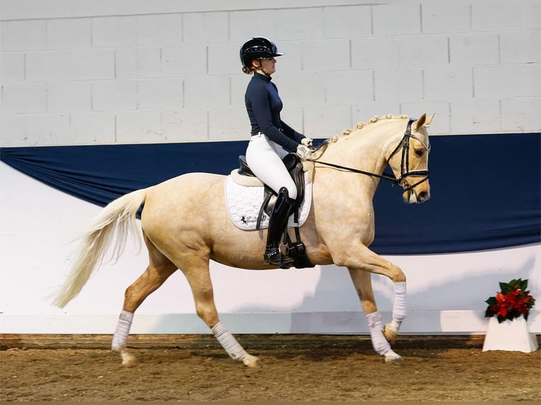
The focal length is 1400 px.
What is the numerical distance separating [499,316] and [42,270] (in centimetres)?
391

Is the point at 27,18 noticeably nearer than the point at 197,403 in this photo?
No

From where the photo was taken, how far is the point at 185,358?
9.85 metres

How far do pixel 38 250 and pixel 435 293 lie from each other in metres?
3.33

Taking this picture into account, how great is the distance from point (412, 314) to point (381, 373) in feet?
8.14

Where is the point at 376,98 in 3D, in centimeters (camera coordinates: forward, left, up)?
(1109, -84, 83)

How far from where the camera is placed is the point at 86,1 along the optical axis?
11.6 m

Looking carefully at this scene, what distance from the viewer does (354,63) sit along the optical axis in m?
11.1

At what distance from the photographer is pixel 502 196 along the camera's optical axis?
1087 cm

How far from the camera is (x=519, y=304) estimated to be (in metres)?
9.89

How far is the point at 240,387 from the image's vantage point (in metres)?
7.83

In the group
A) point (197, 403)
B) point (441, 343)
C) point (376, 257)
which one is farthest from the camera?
point (441, 343)

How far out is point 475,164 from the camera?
10.9m

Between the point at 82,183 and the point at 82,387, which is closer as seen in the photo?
the point at 82,387

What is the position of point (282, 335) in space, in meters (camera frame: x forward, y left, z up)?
(11.08, -0.09, -1.05)

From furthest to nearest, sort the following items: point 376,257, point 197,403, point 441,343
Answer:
point 441,343
point 376,257
point 197,403

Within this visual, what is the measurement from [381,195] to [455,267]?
31.8 inches

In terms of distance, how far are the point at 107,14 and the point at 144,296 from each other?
2.92 meters

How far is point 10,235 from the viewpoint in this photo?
38.6ft

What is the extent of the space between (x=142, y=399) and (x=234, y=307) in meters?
3.84

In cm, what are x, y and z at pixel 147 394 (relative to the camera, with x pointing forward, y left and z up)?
(766, 67, -105)

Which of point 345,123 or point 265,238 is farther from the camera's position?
point 345,123

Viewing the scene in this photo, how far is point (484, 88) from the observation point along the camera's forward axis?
10984mm
